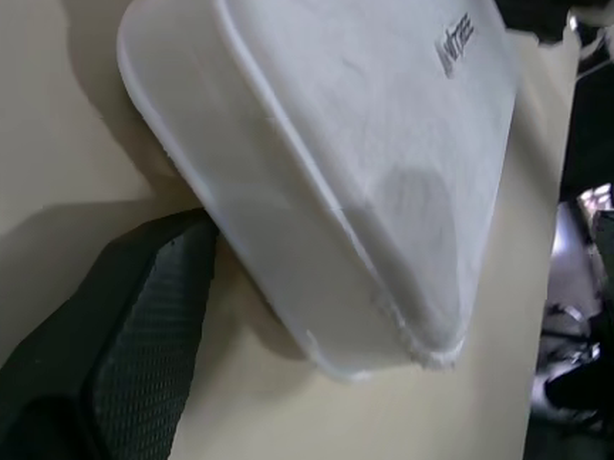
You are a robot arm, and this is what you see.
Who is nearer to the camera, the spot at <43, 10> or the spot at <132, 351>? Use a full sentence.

Between the spot at <132, 351> and the spot at <43, 10>, the nearer to the camera turns out to be the spot at <132, 351>.

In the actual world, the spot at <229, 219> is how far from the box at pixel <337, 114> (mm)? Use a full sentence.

Between the spot at <229, 219> and the box at pixel <337, 114>, the distance is 24 millimetres.

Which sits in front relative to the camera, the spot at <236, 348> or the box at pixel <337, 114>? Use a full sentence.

Of the two, the spot at <236, 348> and the box at pixel <337, 114>, the one nearest the camera is the box at pixel <337, 114>.

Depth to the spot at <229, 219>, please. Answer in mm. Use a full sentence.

The spot at <229, 219> is at a depth of 90 millimetres.

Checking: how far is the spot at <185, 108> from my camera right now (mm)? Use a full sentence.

The spot at <185, 108> is at a depth of 84 millimetres.

